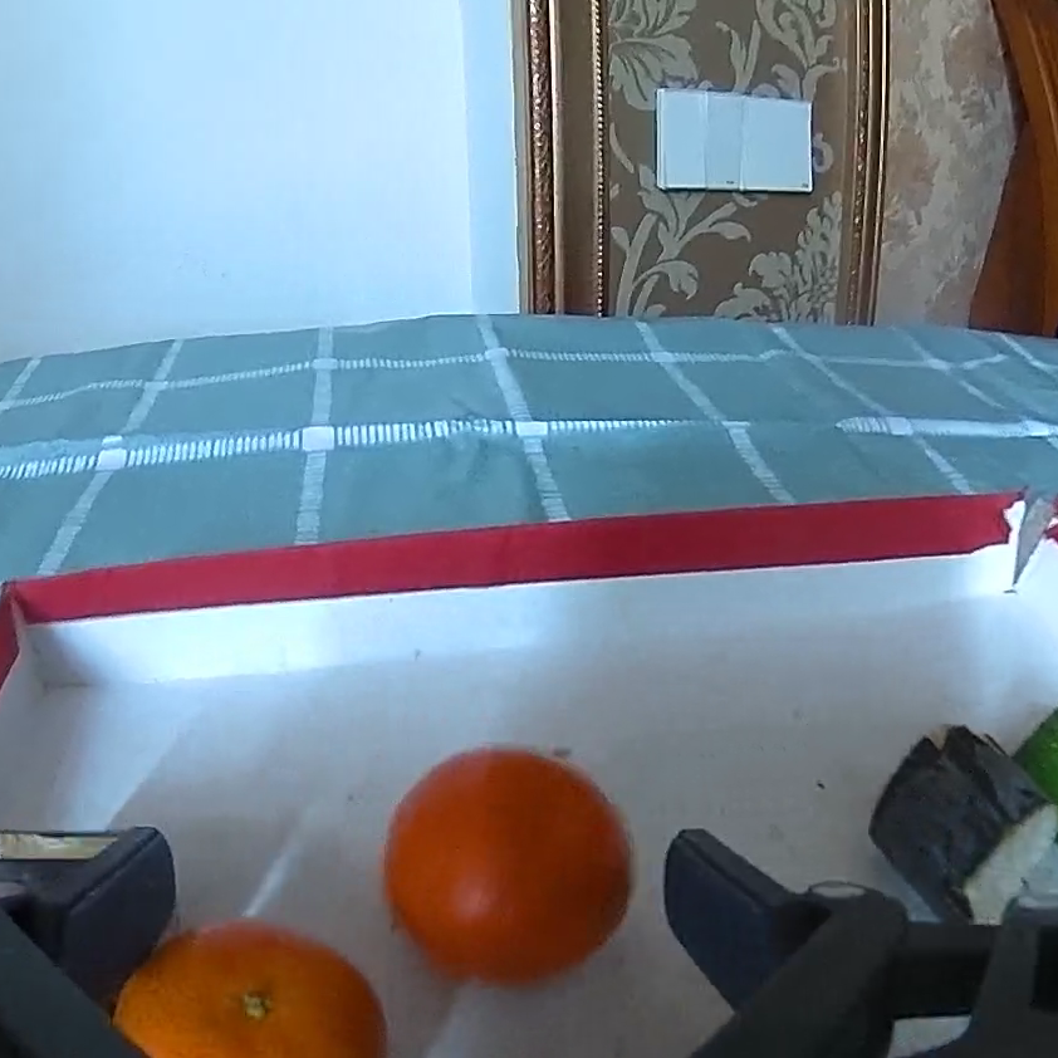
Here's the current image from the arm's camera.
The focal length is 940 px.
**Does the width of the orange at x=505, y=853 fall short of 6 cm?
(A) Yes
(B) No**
A

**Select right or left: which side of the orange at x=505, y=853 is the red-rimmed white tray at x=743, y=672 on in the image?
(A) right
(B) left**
A

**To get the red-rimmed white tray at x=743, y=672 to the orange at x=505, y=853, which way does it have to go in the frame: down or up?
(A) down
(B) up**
A

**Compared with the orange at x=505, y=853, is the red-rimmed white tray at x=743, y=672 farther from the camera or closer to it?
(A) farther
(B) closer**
A

